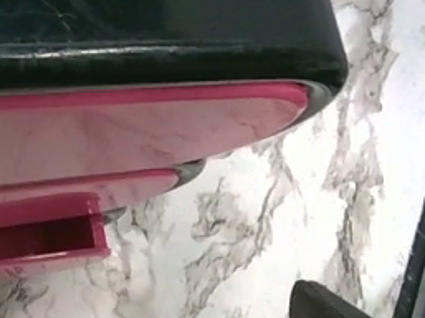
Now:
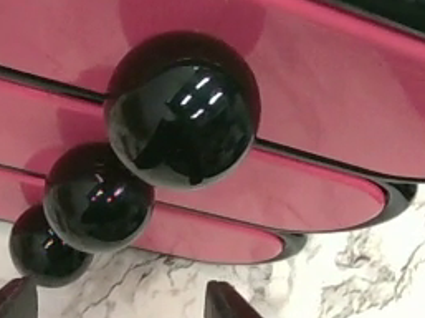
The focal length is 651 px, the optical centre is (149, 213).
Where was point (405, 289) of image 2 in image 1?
[265, 238]
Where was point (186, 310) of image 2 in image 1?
out of view
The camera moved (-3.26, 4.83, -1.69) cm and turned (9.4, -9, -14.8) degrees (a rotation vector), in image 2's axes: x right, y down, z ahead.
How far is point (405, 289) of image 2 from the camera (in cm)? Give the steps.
Match in image 1: (265, 238)
Lens distortion: small
Without the rotation = (265, 238) rotated by (-9.4, 9, 14.8) degrees = (352, 394)
Parallax in y = 394 - 289 = 105 px
Pixels from centre = 394 - 213 = 181 px
Depth = (focal length · move down - pixels from centre · move ahead) / parallax = (651 · 4.83 - 181 · (-1.69)) / 105 = (3144.33 - (-305.89)) / 105 = 3450.22 / 105 = 32.9 cm
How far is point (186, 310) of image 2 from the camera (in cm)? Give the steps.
Match in image 1: out of view, so can't triangulate
Depth ≈ 28.2 cm
